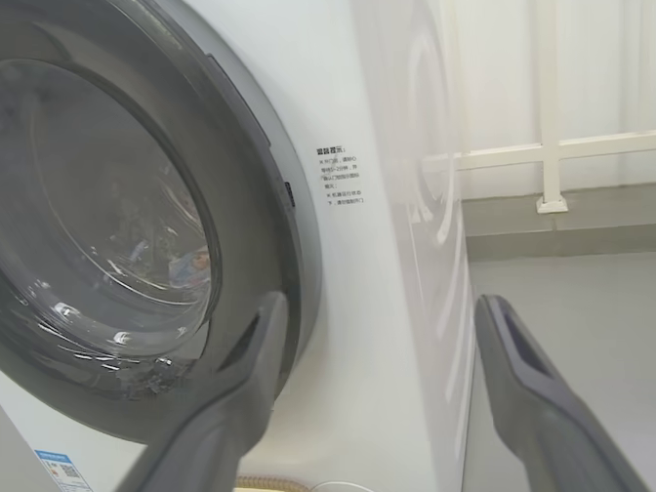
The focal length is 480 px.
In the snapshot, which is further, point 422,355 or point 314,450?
point 314,450

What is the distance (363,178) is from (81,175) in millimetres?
294

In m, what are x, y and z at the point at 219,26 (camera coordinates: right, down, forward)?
(-0.078, -0.156, 0.355)

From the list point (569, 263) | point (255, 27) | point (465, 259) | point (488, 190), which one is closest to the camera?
point (255, 27)

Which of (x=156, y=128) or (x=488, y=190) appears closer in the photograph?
(x=156, y=128)

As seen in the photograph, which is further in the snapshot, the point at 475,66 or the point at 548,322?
the point at 475,66

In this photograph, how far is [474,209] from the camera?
1.348 meters

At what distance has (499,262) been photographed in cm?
119.2

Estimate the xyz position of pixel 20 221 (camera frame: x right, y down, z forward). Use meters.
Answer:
(-0.339, -0.027, 0.551)

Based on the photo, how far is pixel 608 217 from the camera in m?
1.122

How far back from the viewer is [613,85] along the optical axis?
1.144 meters

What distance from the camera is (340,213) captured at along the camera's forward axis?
38.6 centimetres

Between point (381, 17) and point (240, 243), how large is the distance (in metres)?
0.209

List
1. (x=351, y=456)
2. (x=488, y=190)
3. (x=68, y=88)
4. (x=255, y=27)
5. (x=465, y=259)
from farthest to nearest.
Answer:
(x=488, y=190) → (x=465, y=259) → (x=351, y=456) → (x=68, y=88) → (x=255, y=27)

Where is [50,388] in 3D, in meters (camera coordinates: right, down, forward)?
(-0.318, 0.163, 0.561)

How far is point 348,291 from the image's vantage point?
0.415m

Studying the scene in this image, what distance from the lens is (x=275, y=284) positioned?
0.381 m

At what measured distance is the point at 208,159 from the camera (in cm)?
35.7

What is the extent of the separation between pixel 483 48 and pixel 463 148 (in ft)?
0.843

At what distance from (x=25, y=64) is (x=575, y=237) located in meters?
1.102

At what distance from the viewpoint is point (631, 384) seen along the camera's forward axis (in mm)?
725

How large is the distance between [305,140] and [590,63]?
108.2 centimetres

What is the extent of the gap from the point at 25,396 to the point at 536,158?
3.869 feet
